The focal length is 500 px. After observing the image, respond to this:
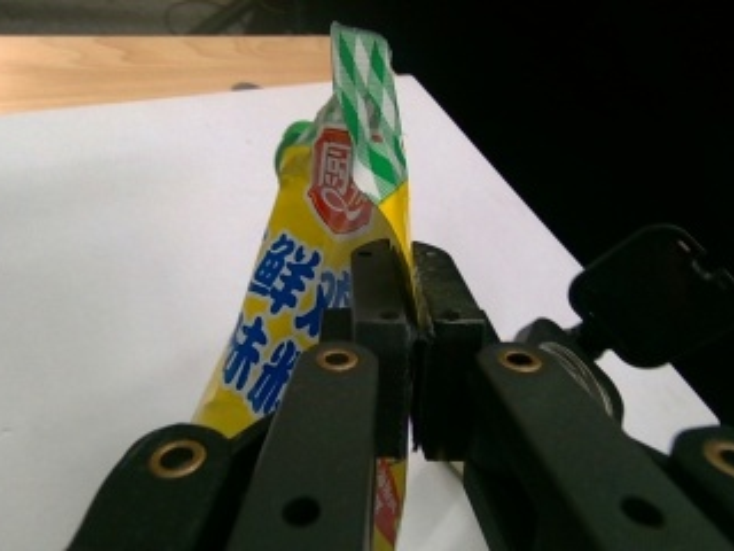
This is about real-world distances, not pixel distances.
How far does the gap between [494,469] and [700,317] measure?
265mm

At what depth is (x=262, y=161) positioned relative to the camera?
363 mm

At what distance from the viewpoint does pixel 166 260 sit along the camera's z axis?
0.899 ft

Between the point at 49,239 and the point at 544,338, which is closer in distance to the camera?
the point at 49,239

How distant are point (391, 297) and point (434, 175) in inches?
16.48

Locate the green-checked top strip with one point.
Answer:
[365,104]

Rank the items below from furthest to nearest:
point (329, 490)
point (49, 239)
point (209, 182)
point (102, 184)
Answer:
point (209, 182)
point (102, 184)
point (49, 239)
point (329, 490)

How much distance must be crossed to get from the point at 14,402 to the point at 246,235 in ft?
0.519

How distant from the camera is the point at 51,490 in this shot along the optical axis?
7.45 inches

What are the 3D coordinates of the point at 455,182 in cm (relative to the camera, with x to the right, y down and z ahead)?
(8.9, -9.3, 50.5)

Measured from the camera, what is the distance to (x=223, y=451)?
2.34 inches

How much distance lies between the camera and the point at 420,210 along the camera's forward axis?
1.458ft

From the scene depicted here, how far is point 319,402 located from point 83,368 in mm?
199

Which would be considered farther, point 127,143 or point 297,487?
point 127,143

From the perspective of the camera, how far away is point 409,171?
47.0cm

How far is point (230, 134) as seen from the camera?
1.185 ft

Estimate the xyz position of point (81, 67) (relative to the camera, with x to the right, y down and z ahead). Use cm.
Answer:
(-20.3, -14.8, 34.4)

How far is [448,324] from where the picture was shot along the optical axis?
81mm
